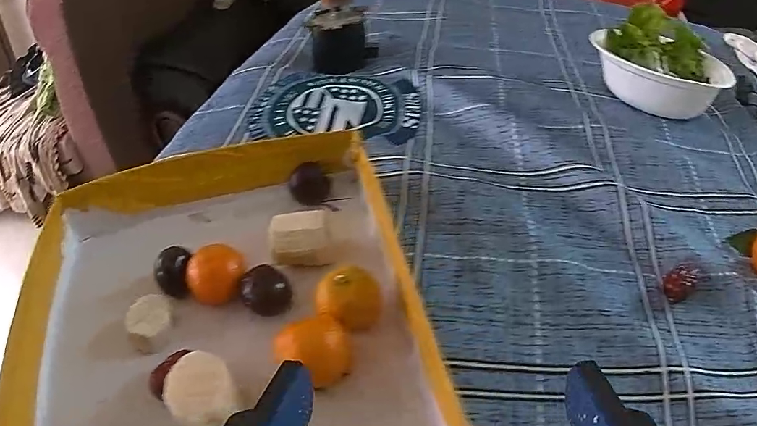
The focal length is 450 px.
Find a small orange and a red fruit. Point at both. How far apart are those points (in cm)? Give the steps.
Small orange: pixel (315, 342), depth ≈ 19.2 cm
Red fruit: pixel (681, 280), depth ≈ 24.6 cm
Offset across the image ≈ 20.6 cm
Depth offset = 24.6 - 19.2 = 5.4 cm
Distance = √(offset across the image² + depth offset²) = √(20.6² + 5.4²) = 21.3 cm
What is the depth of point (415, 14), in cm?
51.4
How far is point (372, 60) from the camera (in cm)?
43.5
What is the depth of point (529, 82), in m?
0.409
